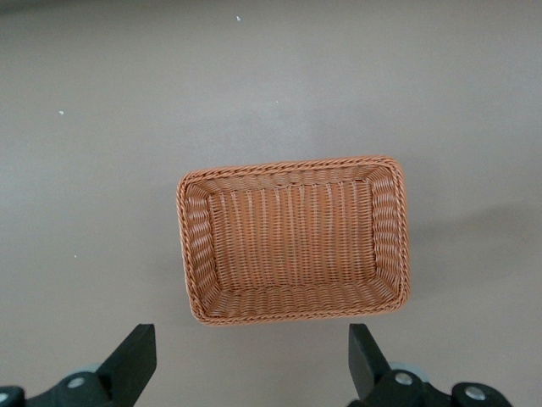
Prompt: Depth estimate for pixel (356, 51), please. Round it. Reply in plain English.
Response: Pixel (356, 51) lies at roughly 0.53 m from the camera.

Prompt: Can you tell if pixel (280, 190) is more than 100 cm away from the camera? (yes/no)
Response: no

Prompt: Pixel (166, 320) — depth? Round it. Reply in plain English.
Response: The camera is separated from pixel (166, 320) by 0.58 m.

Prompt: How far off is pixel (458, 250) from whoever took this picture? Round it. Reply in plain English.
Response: The camera is separated from pixel (458, 250) by 0.56 m.

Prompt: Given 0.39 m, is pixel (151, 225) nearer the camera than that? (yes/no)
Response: no

